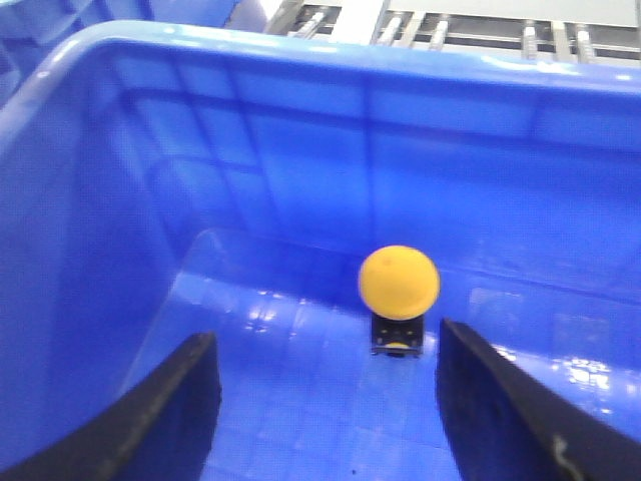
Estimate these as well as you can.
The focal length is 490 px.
What forward distance along the approach axis separates the fingertips from the yellow button located at x=399, y=283?
A. 2 centimetres B. 5 centimetres C. 1 centimetre D. 12 centimetres
-> D
Checking alignment with the yellow button located at x=399, y=283: does the arm go left or right?
A. left B. right
-> B
If I'm looking through this camera, how far away is the button-filled bright-blue plastic crate located at x=203, y=179?
A. 19 centimetres B. 31 centimetres
-> B
